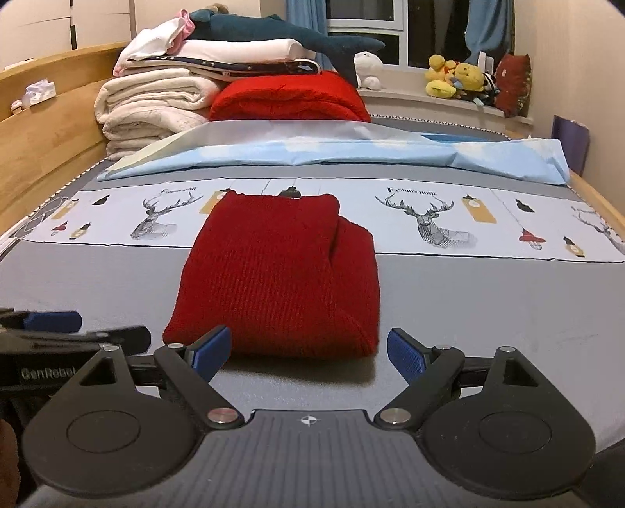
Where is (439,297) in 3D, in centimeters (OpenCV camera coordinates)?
(19.9, 5.5, 41.3)

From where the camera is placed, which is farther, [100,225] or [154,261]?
[100,225]

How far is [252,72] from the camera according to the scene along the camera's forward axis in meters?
0.95

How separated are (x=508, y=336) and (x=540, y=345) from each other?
0.06m

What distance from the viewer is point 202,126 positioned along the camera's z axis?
90.8cm

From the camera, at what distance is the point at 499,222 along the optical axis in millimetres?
577

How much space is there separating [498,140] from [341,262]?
1347mm

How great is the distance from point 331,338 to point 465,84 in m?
1.69

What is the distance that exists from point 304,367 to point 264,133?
2.892ft

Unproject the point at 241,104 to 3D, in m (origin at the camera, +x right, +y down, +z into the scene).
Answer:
(-0.246, -0.562, 0.920)

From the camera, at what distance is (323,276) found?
0.33 m

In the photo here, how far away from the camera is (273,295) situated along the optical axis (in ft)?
1.05

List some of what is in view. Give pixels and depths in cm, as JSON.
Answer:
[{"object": "plush shark", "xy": [281, 34], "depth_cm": 93.2}]

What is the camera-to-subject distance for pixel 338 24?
5.722 ft

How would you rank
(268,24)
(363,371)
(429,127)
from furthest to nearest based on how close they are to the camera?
(429,127), (268,24), (363,371)

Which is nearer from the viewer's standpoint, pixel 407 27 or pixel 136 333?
pixel 136 333

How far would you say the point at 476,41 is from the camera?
1.36m

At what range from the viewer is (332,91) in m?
0.91
